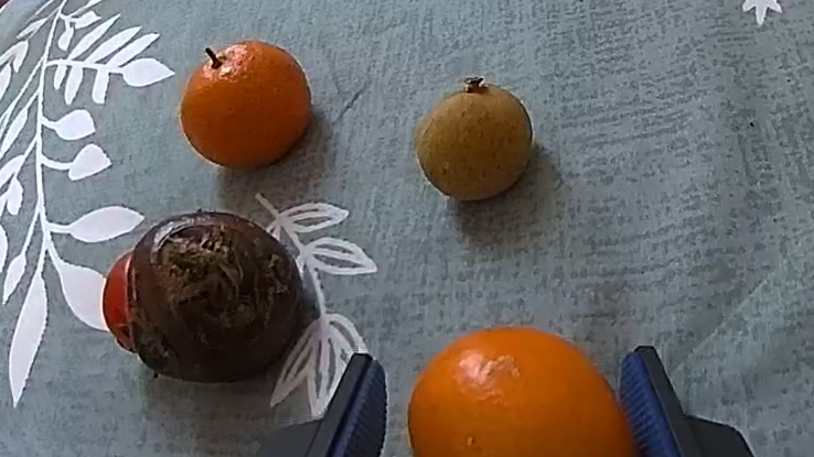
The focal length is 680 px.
Operator: If one arm comes in from the left edge of the photo and another from the right, which arm is farther from the dark brown fruit @ 211,283, right or left?
Robot: Right.
Operator: Suppose a leash fixed at the camera lets a toy go as far as the orange @ 523,452 at most. Could the toy get to the tan round fruit @ 474,139?
Robot: No.
Operator: Making a two-panel strip of the dark brown fruit @ 211,283 and the orange @ 523,452 arranged as they are in the photo, which panel goes on the right, the orange @ 523,452 or the dark brown fruit @ 211,283?
Robot: The orange.
Operator: A helper must lay a rope straight from the camera to one object. Which requires the longest rope, the dark brown fruit @ 211,283 or the orange @ 523,452?
Robot: The dark brown fruit.
Operator: Using screen coordinates where y increases downward, is the dy needed to move a cursor from the orange @ 523,452 to the tan round fruit @ 474,139 positive or negative?
Robot: Negative.
Operator: If the items were listed from top to bottom as they appear in the image, would the tan round fruit @ 474,139 come before the orange @ 523,452?
Robot: Yes.
